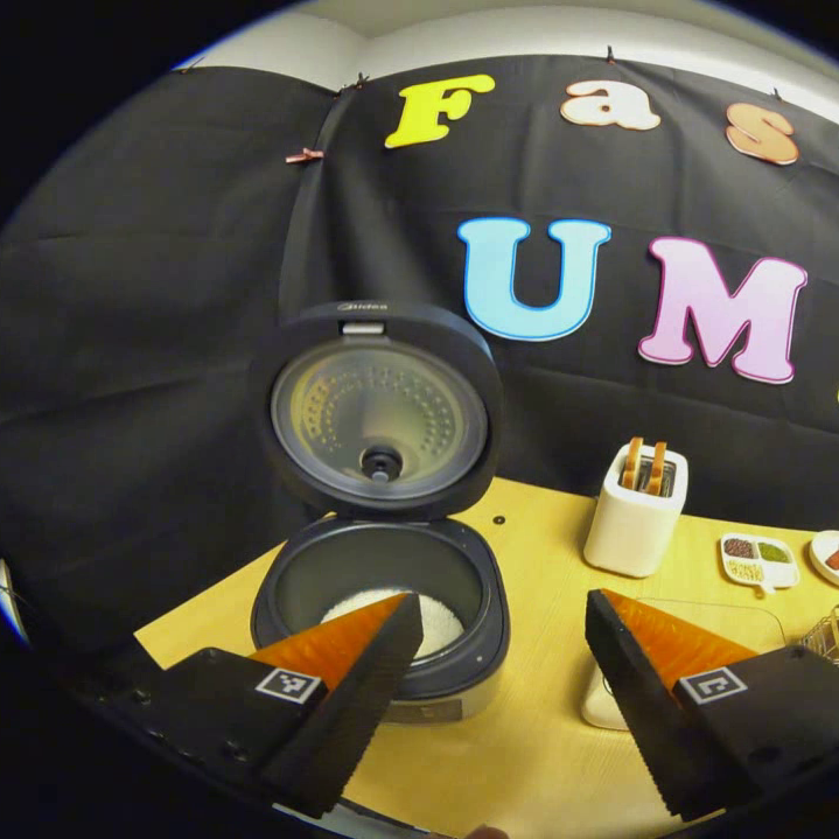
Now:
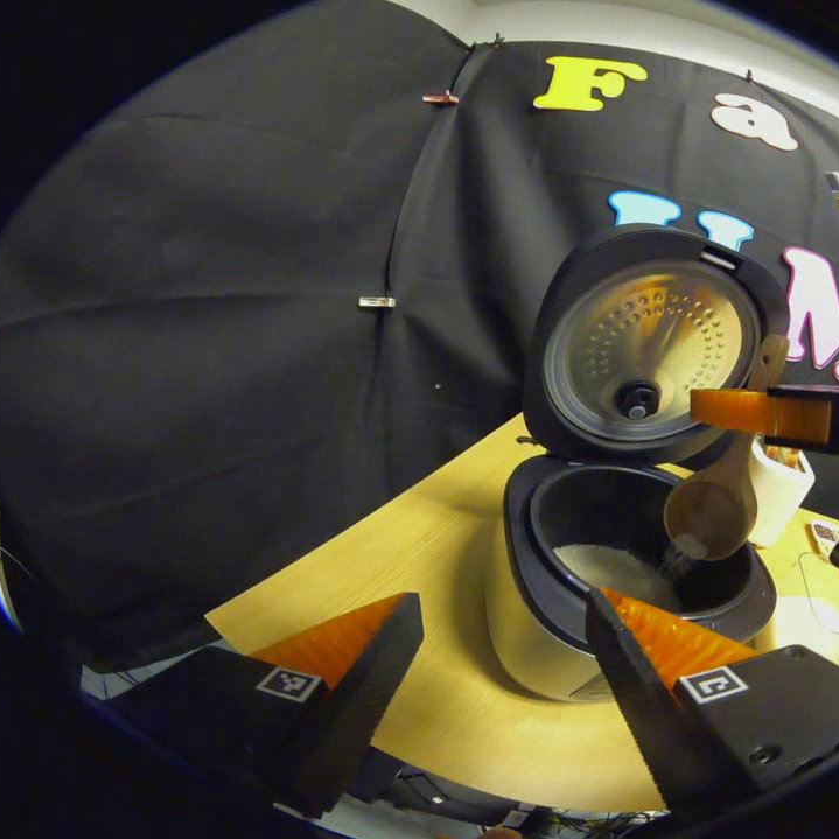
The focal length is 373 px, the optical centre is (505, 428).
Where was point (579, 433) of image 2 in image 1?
[345, 498]
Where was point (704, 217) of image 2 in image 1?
[555, 228]
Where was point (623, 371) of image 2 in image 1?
[358, 442]
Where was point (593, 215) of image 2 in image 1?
[445, 251]
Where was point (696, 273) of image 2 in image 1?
[368, 347]
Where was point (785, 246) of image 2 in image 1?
[652, 239]
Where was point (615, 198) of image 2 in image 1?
[463, 230]
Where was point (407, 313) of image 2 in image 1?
hidden
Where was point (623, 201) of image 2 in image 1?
[471, 230]
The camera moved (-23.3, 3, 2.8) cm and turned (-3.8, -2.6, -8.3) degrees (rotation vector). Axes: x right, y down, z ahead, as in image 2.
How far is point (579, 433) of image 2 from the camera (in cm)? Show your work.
Same point in image 1: (345, 498)
Lens distortion: too large to triangulate
Estimated depth ≈ 34.9 cm
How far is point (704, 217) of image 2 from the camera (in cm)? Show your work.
Same point in image 1: (555, 228)
Lens distortion: too large to triangulate
Estimated depth ≈ 61.2 cm
